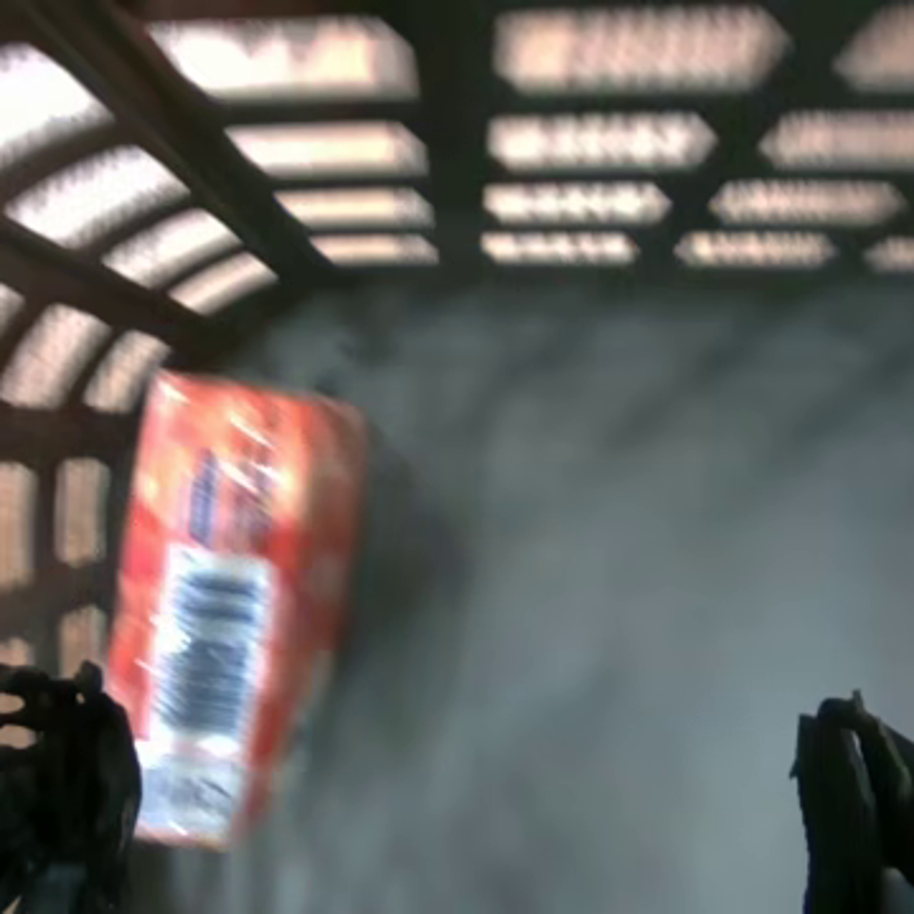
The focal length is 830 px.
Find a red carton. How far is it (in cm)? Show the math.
Location: (247, 486)
Edge pixels: (196, 844), (261, 391)
Size in pixels = sqrt((261 - 196)**2 + (844 - 391)**2) = 458 px
True size ~ 7.4 cm
Distance = focal length * true size / size in pixels = 830 * 7.4 / 458 = 13.4 cm
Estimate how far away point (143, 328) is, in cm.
15.2
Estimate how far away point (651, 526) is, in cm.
18.3
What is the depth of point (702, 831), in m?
0.188
